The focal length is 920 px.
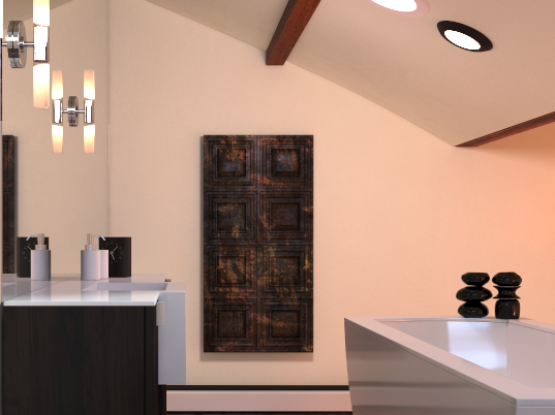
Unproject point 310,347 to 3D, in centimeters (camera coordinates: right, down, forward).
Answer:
(19, 82, 540)

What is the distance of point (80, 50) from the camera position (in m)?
3.86

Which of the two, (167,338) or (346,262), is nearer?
(167,338)

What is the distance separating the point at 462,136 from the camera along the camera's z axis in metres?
5.28

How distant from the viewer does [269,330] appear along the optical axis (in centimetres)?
537

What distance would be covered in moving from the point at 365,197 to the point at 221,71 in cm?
113

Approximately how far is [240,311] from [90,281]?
7.26 ft

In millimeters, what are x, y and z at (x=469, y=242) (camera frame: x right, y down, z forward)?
(1128, 208, 5567)

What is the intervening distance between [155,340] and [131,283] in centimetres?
85

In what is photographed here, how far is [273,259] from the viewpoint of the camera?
5386 mm

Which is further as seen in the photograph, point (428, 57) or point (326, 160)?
point (326, 160)

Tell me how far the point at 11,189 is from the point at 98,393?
560mm

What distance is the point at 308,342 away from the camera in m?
5.40

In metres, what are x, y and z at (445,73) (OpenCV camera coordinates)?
(0.77, -0.62, 4.39)

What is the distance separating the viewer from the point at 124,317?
217 centimetres

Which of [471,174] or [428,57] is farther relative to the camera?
[471,174]

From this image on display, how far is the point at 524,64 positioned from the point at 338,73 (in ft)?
5.36

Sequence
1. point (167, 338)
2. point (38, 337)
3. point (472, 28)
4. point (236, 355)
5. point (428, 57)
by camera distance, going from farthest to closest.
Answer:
1. point (236, 355)
2. point (428, 57)
3. point (472, 28)
4. point (167, 338)
5. point (38, 337)

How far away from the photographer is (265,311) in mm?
5367

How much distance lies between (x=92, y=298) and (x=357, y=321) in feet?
6.03

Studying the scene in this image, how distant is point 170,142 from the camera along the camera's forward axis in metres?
5.41

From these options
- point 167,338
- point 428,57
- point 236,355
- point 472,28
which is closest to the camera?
point 167,338

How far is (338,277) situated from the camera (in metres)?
5.48
